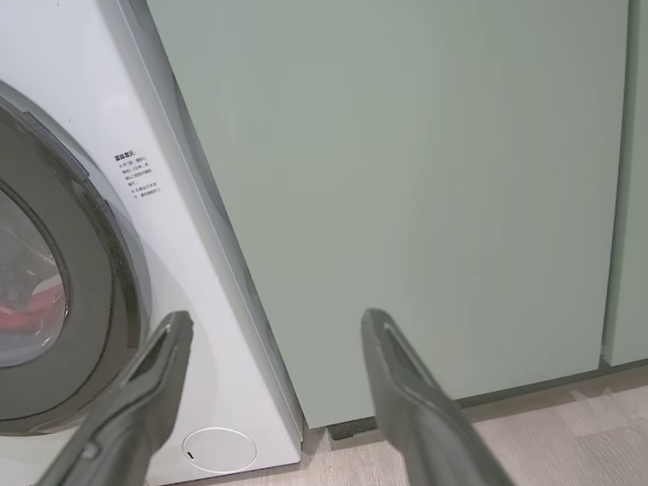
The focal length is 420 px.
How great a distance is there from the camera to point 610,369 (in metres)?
0.662

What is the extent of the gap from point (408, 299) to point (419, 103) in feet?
0.755

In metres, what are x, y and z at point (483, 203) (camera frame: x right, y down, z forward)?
(0.177, -0.042, 0.498)

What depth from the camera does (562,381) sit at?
661mm

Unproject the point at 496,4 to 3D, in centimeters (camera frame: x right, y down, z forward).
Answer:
(15.5, -21.4, 41.9)

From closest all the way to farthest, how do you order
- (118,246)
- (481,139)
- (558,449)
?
1. (118,246)
2. (481,139)
3. (558,449)

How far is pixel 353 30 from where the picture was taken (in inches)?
16.25

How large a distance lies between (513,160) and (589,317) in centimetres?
25.9

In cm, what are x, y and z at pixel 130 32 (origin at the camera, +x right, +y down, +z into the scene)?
(-17.8, -19.4, 38.8)

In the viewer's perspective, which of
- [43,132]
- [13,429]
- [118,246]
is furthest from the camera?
[13,429]

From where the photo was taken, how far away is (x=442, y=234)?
0.509m

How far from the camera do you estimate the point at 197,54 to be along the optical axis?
40.4 cm

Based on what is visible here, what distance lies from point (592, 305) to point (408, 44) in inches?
16.11

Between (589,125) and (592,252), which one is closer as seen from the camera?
(589,125)

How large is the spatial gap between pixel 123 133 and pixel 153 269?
154 mm

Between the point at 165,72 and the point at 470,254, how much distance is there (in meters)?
0.392

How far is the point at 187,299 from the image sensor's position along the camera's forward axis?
496 millimetres

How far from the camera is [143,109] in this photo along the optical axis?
407 mm

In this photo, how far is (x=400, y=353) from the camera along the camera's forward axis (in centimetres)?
9.1

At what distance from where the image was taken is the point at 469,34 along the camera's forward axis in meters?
0.427

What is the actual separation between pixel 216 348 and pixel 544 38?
489 mm

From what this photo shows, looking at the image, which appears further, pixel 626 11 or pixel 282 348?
pixel 282 348

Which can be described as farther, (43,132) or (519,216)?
(519,216)
